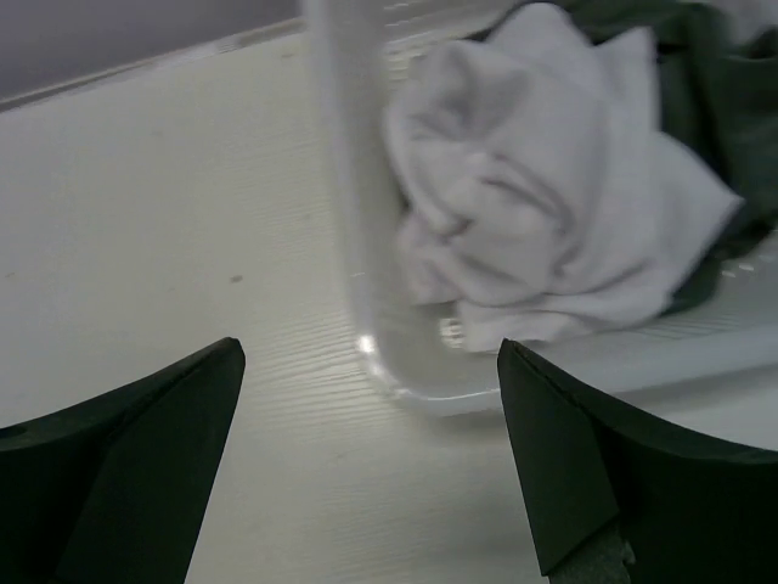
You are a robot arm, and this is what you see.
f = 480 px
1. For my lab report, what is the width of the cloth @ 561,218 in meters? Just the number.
0.161
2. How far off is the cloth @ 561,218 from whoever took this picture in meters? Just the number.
0.246
